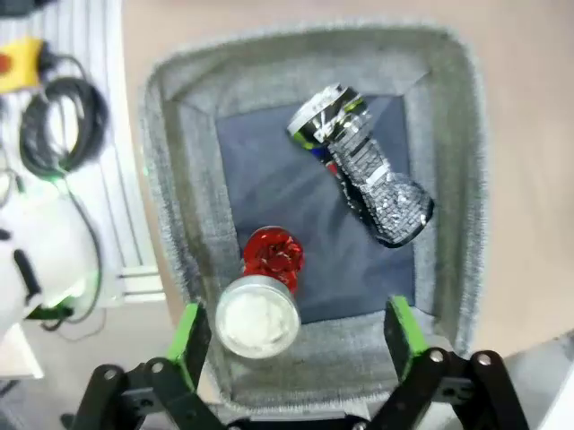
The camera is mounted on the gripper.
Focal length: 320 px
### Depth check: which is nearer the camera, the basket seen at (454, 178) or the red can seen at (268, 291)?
the red can

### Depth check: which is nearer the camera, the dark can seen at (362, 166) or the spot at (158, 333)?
the dark can seen at (362, 166)

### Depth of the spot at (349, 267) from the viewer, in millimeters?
~296 millimeters

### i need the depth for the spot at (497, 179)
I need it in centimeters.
~28.1 centimeters

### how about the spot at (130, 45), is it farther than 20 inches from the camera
nope

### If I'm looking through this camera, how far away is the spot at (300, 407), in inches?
~9.7 inches

